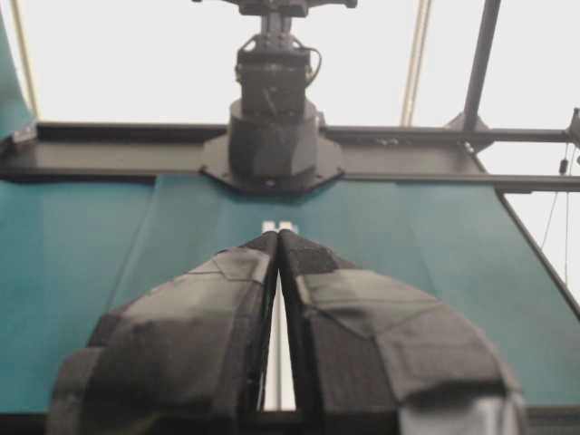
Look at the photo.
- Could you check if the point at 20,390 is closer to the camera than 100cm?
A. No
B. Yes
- B
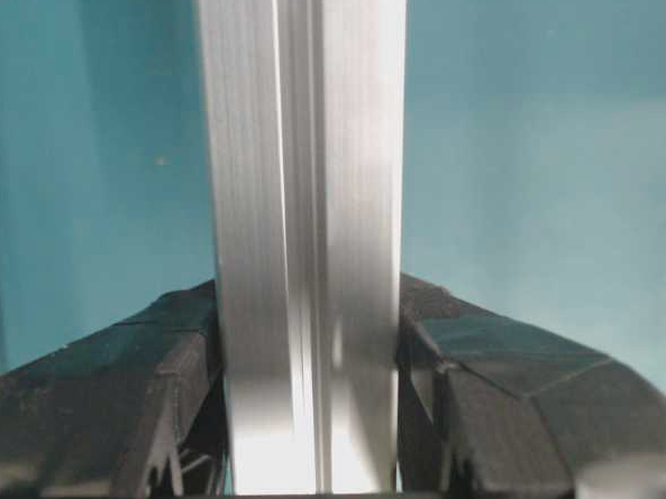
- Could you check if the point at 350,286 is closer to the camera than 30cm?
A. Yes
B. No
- A
